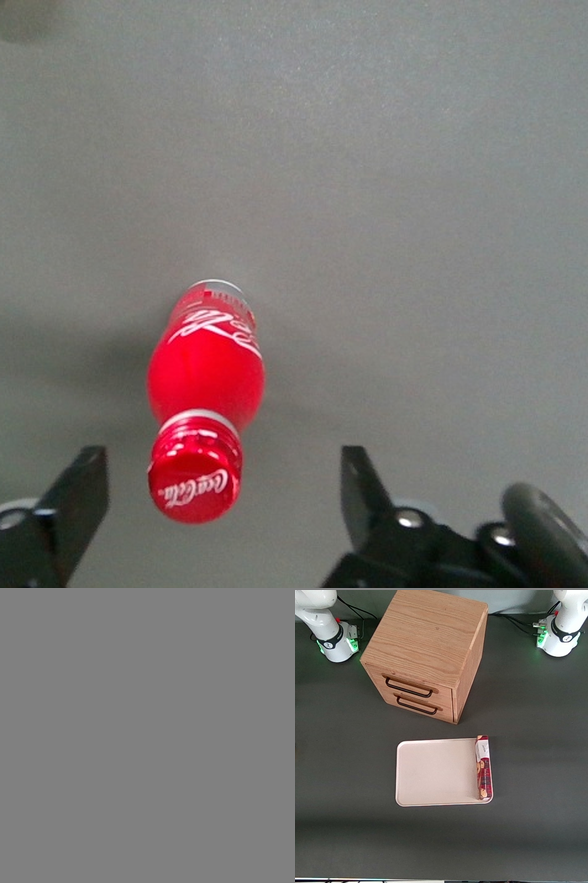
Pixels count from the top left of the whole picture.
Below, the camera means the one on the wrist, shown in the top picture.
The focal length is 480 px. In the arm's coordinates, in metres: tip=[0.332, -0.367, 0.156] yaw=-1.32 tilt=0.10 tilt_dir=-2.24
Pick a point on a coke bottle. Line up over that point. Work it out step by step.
Coke bottle: at (205, 384)
Going straight down, the gripper lands at: (217, 460)
Offset right in the image ≈ -0.004 m
Offset up in the image ≈ 0.022 m
Image right, in the arm's axes = (cos(yaw), sin(yaw)) = (cos(-1.32), sin(-1.32)) = (0.248, -0.969)
Image up, in the arm's axes = (-sin(yaw), cos(yaw)) = (0.969, 0.248)
Move = offset right · image right + offset up · image up = -0.004 · (0.248, -0.969) + 0.022 · (0.969, 0.248) = (0.020, 0.009) m
New position = tip + move = (0.332, -0.367) + (0.020, 0.009) = (0.352, -0.358) m
Length of the move = √(0.020² + 0.009²) = 0.022 m
Already lined up (within 0.02 m)? 0.022 ≥ 0.02, so no
